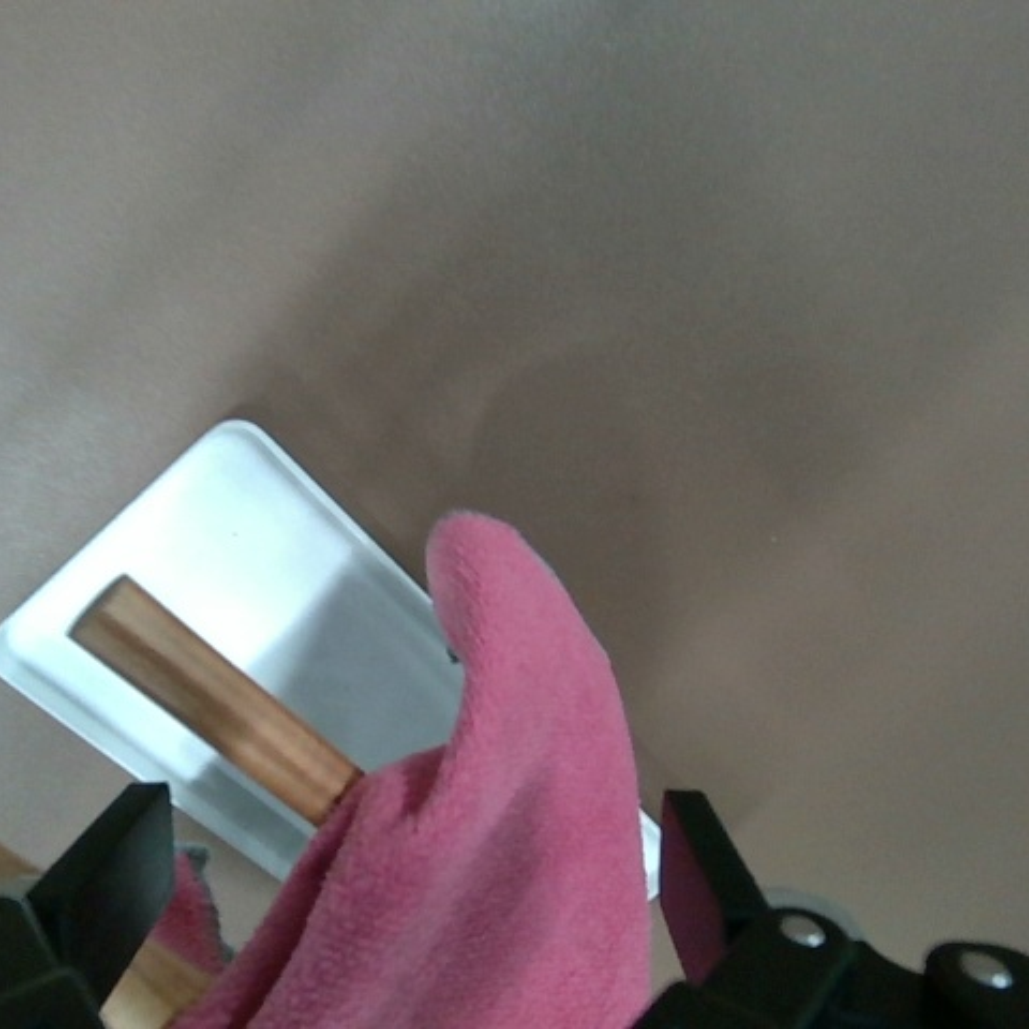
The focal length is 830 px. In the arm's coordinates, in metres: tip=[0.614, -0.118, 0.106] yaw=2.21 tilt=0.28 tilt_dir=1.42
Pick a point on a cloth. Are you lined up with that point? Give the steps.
Cloth: pixel (466, 890)
Spot straight below the gripper: (417, 837)
Gap right in the image ≈ 0.008 m
Gap up in the image ≈ -0.006 m
Image right, in the arm's axes = (cos(yaw), sin(yaw)) = (cos(2.21), sin(2.21)) = (-0.597, 0.803)
Image up, in the arm's axes = (-sin(yaw), cos(yaw)) = (-0.803, -0.597)
Move = gap right · image right + gap up · image up = 0.008 · (-0.597, 0.803) + (-0.006) · (-0.803, -0.597) = (0.000, 0.010) m
New position = tip + move = (0.614, -0.118) + (0.000, 0.010) = (0.614, -0.108) m
Distance to move = √(0.000² + 0.010²) = 0.010 m
Lined up (within 0.02 m)? 0.010 < 0.02, so yes
